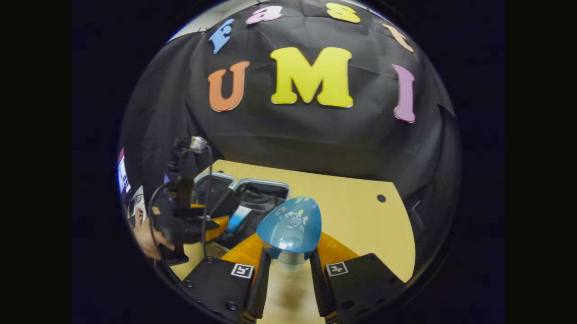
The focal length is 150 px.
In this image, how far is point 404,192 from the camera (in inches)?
25.54

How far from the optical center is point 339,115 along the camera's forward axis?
1.792ft

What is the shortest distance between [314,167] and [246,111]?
1.576ft

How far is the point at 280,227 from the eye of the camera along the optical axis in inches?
3.38

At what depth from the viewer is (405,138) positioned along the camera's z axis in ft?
1.681

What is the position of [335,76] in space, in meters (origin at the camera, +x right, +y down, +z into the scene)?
(0.186, -0.415, 0.462)

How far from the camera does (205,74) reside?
59.4cm

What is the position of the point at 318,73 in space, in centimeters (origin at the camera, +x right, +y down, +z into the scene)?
(11.8, -43.8, 47.4)

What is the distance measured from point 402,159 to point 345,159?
326 mm

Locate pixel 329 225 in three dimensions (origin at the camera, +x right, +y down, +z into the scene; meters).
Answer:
(0.129, 0.230, 0.419)

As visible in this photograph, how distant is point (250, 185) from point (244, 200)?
84 mm

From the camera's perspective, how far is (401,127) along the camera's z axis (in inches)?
19.26

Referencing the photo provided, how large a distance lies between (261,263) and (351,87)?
64.9cm

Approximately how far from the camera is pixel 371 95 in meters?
0.456

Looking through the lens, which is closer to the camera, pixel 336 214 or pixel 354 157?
pixel 336 214

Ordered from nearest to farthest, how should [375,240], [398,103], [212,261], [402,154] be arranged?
[212,261] < [375,240] < [398,103] < [402,154]

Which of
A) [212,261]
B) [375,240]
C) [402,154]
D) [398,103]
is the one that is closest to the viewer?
[212,261]

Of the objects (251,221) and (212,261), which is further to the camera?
(251,221)

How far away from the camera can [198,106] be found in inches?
29.05

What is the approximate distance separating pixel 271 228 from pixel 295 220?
1.8 centimetres

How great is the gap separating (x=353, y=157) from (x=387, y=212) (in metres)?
0.334

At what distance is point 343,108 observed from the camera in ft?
1.724

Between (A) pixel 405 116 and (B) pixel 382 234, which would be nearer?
(B) pixel 382 234
